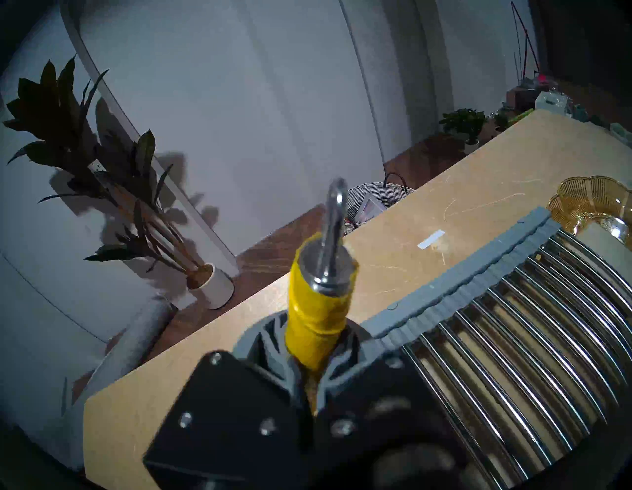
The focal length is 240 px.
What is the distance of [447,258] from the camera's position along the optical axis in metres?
0.30

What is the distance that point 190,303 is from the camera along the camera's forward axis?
5.290 feet

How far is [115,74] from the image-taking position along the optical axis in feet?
3.22

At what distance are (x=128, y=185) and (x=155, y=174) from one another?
0.580 feet

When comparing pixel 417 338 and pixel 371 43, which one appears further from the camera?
pixel 371 43

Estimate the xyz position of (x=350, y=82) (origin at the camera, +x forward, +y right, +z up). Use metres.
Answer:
(1.355, 0.237, 0.962)

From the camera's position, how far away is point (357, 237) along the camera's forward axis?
386 millimetres

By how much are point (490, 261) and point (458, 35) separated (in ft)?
7.30

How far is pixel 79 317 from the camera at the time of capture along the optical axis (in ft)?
4.82

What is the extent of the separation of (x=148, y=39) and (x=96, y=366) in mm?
2347

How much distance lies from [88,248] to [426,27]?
109.65 inches

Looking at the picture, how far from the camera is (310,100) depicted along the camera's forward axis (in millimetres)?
1322

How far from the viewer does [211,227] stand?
5.399ft

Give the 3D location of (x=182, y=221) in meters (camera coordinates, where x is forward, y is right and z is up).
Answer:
(1.335, -0.735, 0.126)

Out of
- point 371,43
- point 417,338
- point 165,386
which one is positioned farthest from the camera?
point 371,43

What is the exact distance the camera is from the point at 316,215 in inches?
71.47

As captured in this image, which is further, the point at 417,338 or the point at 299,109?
the point at 299,109
